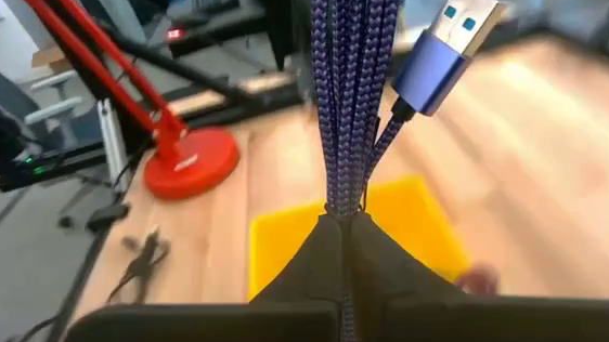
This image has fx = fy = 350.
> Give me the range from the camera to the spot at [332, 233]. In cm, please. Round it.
9 cm.
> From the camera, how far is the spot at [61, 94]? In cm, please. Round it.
197 cm.
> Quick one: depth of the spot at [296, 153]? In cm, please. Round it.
50 cm.
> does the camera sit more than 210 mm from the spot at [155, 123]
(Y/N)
Y.
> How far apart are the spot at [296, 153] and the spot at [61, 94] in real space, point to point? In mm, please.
2041 mm.
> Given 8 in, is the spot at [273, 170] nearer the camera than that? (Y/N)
N.
